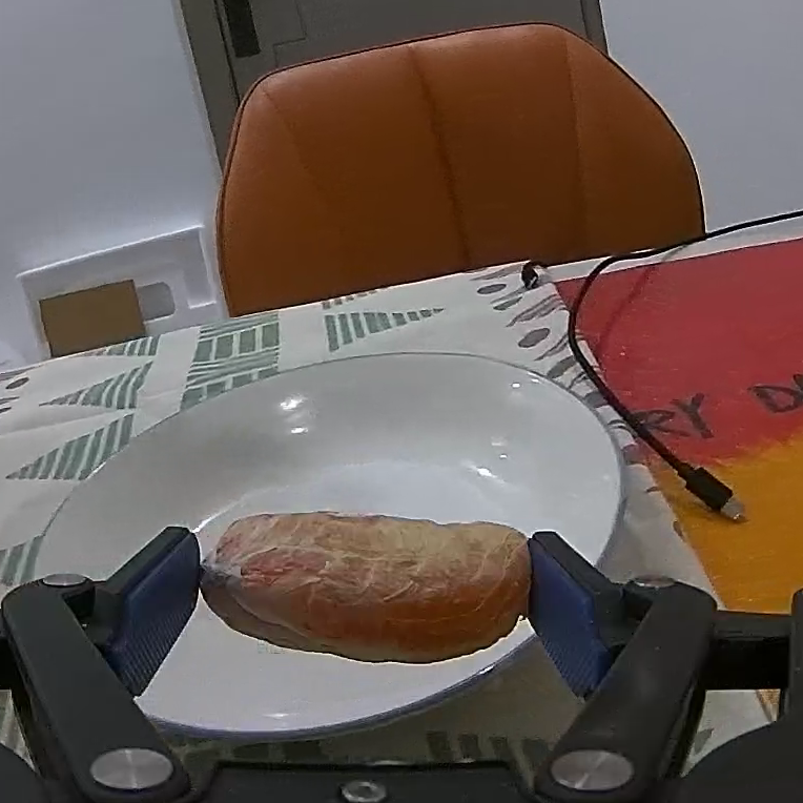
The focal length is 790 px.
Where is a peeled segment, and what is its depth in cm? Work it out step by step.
Pixel: (379, 589)
Edges: (203, 577), (528, 598)
Apparent size = sqrt((528 - 203)^2 + (598 - 577)^2) = 326 px
Physical size ≈ 5.3 cm
Distance = focal length * physical size / apparent size = 790 * 5.3 / 326 = 12.8 cm
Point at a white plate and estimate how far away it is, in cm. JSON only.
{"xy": [432, 437], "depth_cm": 32.1}
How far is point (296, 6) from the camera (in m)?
1.551
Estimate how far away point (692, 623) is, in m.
0.083
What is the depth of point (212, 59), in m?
1.586
